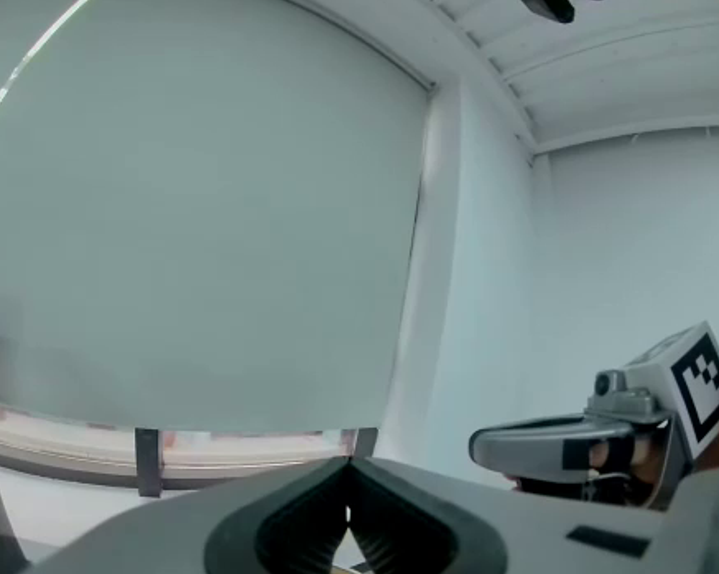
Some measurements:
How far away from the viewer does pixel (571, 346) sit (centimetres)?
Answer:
129.3 cm
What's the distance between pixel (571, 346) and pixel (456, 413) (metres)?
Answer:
1.015 m
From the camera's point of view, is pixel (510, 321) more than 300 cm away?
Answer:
no
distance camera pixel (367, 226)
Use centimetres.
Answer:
99.8 cm
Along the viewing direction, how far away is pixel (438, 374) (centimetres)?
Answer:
89.0 cm
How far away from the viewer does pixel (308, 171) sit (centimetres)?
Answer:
87.0 cm
